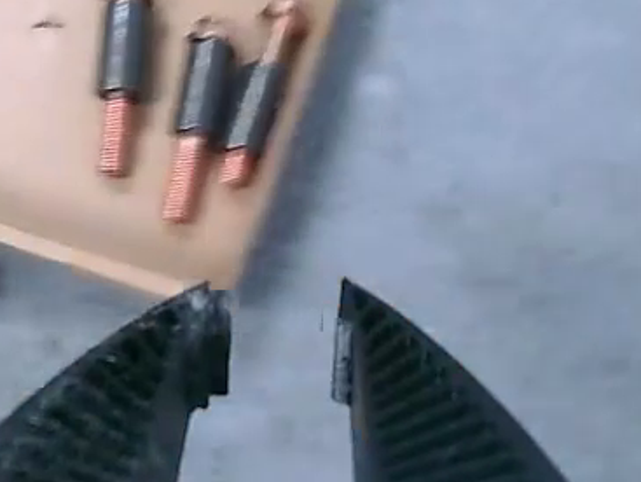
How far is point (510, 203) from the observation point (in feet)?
1.004

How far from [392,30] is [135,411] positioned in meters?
0.237

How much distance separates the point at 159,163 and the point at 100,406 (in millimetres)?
190

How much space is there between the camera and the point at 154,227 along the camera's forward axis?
278mm

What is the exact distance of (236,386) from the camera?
277 mm

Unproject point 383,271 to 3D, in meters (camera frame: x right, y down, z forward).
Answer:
(0.023, 0.011, 0.293)

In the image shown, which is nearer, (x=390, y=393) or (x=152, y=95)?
(x=390, y=393)

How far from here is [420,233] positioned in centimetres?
29.8

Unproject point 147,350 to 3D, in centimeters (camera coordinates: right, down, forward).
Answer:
(-2.4, 1.5, 11.1)

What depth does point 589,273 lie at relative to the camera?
30.9 centimetres

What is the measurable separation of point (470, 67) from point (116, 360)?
0.776 feet

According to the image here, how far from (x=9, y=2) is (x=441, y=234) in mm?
180

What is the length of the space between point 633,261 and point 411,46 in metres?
0.119

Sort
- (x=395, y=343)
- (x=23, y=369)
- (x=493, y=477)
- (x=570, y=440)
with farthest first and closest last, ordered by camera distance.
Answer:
(x=570, y=440), (x=23, y=369), (x=395, y=343), (x=493, y=477)

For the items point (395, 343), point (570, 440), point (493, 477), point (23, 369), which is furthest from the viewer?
point (570, 440)

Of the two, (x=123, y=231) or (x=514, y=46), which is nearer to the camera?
(x=123, y=231)

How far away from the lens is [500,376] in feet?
0.974

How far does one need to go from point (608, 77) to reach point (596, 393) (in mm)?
124

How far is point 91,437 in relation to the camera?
9.5cm

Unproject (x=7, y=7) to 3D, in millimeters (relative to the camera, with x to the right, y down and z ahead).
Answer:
(-114, -85, 278)

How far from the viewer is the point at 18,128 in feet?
0.897

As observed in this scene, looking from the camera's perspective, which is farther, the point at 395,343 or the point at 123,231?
the point at 123,231

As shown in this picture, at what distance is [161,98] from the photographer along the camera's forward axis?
284mm
